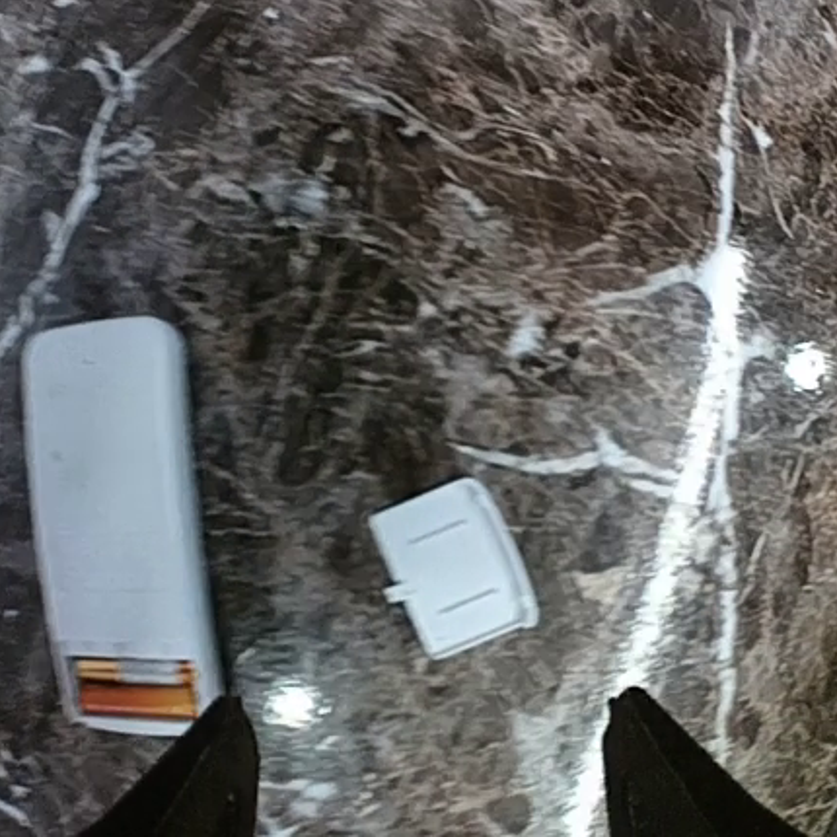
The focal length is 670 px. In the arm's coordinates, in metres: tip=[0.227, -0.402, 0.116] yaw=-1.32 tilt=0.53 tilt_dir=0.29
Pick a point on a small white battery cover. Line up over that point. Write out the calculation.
Small white battery cover: at (446, 545)
Spot straight below the gripper: (436, 591)
Error right in the picture ≈ 0.004 m
Error up in the picture ≈ 0.015 m
Picture right, in the arm's axes = (cos(yaw), sin(yaw)) = (cos(-1.32), sin(-1.32)) = (0.248, -0.969)
Picture up, in the arm's axes = (-sin(yaw), cos(yaw)) = (0.969, 0.248)
Move = error right × picture right + error up × picture up = 0.004 × (0.248, -0.969) + 0.015 × (0.969, 0.248) = (0.016, 0.000) m
New position = tip + move = (0.227, -0.402) + (0.016, 0.000) = (0.243, -0.402) m
Distance to move = √(0.016² + 0.000²) = 0.016 m
Already lined up (within 0.02 m)? 0.016 < 0.02, so yes
